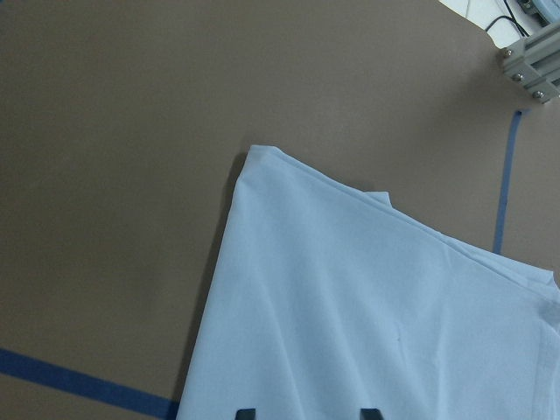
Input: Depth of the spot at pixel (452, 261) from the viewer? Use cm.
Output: Approximately 32.6 centimetres
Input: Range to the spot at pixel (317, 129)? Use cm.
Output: Approximately 29.5 centimetres
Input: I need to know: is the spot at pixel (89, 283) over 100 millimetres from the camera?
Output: Yes
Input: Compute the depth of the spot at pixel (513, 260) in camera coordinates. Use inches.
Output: Approximately 14.2 inches
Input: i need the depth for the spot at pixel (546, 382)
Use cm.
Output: Approximately 34.5 centimetres
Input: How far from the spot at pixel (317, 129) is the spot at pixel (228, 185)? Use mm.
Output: Approximately 83 millimetres
